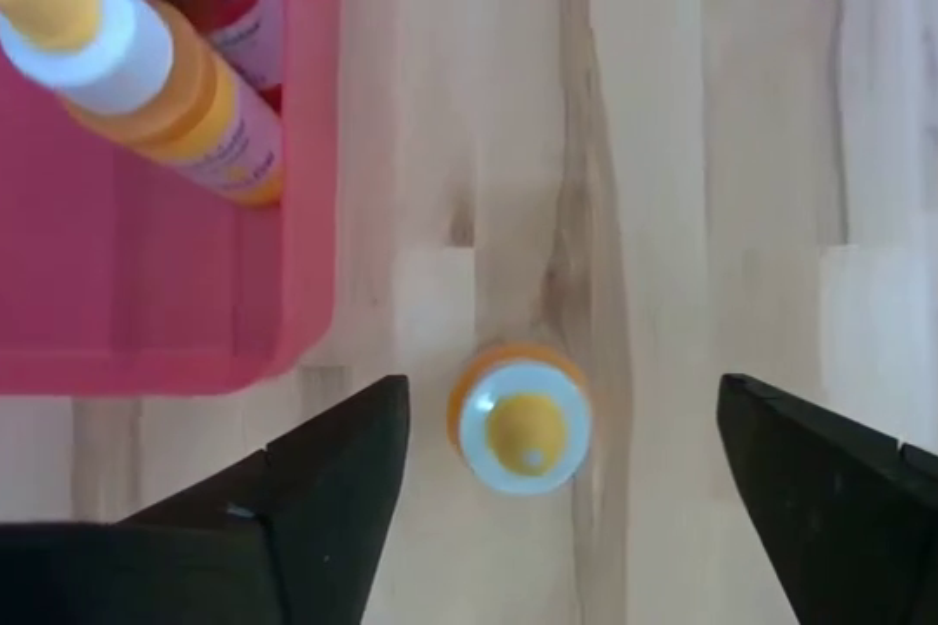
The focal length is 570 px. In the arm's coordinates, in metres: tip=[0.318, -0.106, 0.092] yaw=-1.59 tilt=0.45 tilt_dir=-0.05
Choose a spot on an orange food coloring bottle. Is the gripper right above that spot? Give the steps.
Orange food coloring bottle: pixel (518, 417)
Going straight down, the gripper lands at: (577, 407)
Error right in the picture ≈ -0.011 m
Error up in the picture ≈ -0.002 m
Picture right, in the arm's axes = (cos(yaw), sin(yaw)) = (cos(-1.59), sin(-1.59)) = (-0.019, -1.000)
Picture up, in the arm's axes = (-sin(yaw), cos(yaw)) = (1.000, -0.019)
Move = error right × picture right + error up × picture up = -0.011 × (-0.019, -1.000) + (-0.002) × (1.000, -0.019) = (-0.002, 0.011) m
Target = tip + move = (0.318, -0.106) + (-0.002, 0.011) = (0.316, -0.095) m
Distance to move = √((-0.002)² + 0.011²) = 0.011 m
Lined up (within 0.02 m)? 0.011 < 0.02, so yes
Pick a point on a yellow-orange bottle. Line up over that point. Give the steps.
Yellow-orange bottle: pixel (153, 87)
Going straight down, the gripper lands at: (577, 407)
Error right in the picture ≈ -0.092 m
Error up in the picture ≈ 0.068 m
Picture right, in the arm's axes = (cos(yaw), sin(yaw)) = (cos(-1.59), sin(-1.59)) = (-0.019, -1.000)
Picture up, in the arm's axes = (-sin(yaw), cos(yaw)) = (1.000, -0.019)
Move = error right × picture right + error up × picture up = -0.092 × (-0.019, -1.000) + 0.068 × (1.000, -0.019) = (0.070, 0.091) m
Target = tip + move = (0.318, -0.106) + (0.070, 0.091) = (0.388, -0.015) m
Distance to move = √(0.070² + 0.091²) = 0.115 m
Lined up before moving (within 0.02 m)? 0.115 ≥ 0.02, so no
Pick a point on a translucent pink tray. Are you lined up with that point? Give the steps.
Translucent pink tray: pixel (127, 261)
Going straight down, the gripper lands at: (577, 407)
Error right in the picture ≈ -0.153 m
Error up in the picture ≈ 0.044 m
Picture right, in the arm's axes = (cos(yaw), sin(yaw)) = (cos(-1.59), sin(-1.59)) = (-0.019, -1.000)
Picture up, in the arm's axes = (-sin(yaw), cos(yaw)) = (1.000, -0.019)
Move = error right × picture right + error up × picture up = -0.153 × (-0.019, -1.000) + 0.044 × (1.000, -0.019) = (0.047, 0.152) m
Target = tip + move = (0.318, -0.106) + (0.047, 0.152) = (0.365, 0.046) m
Distance to move = √(0.047² + 0.152²) = 0.159 m
Lined up (within 0.02 m)? 0.159 ≥ 0.02, so no
